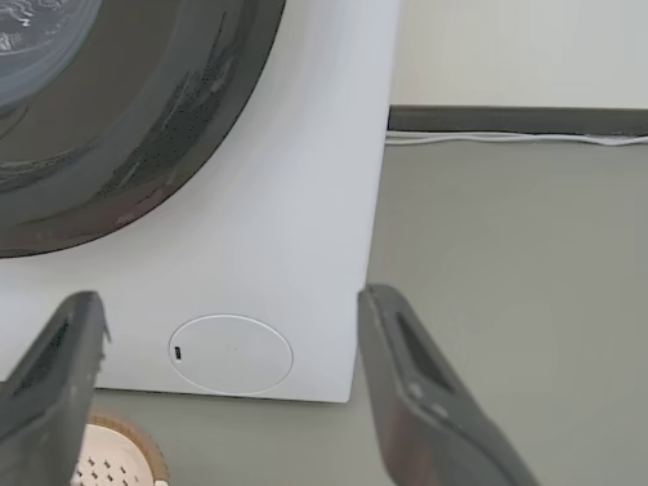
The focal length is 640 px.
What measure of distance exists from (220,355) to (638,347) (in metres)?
0.43

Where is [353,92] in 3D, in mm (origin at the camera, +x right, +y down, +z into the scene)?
(18, -91, 383)

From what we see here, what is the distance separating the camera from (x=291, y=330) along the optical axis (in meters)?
0.53

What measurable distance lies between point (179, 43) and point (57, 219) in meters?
0.16

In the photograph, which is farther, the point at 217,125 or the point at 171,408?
the point at 171,408

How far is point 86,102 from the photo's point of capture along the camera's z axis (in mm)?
345

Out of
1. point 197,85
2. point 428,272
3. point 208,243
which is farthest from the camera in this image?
point 428,272

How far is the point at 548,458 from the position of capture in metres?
0.60

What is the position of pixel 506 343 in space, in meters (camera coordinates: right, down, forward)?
(0.187, 0.104, 0.691)

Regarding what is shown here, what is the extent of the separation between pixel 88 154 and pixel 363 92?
0.17 m

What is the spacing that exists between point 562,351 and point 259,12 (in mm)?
522

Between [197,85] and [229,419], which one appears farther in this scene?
[229,419]

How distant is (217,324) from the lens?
52.5 cm

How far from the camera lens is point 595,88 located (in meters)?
0.91

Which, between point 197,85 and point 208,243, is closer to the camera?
point 197,85

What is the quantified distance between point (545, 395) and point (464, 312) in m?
0.12

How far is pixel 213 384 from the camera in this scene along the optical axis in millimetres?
584

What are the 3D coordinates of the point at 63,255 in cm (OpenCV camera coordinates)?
(-20.0, 1.2, 46.4)

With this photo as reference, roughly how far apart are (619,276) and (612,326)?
3.22 inches

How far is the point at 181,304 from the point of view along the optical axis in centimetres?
50.6

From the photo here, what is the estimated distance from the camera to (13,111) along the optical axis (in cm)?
36.1

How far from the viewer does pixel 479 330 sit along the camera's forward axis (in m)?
0.70

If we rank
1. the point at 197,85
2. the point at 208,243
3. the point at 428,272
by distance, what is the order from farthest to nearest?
1. the point at 428,272
2. the point at 208,243
3. the point at 197,85
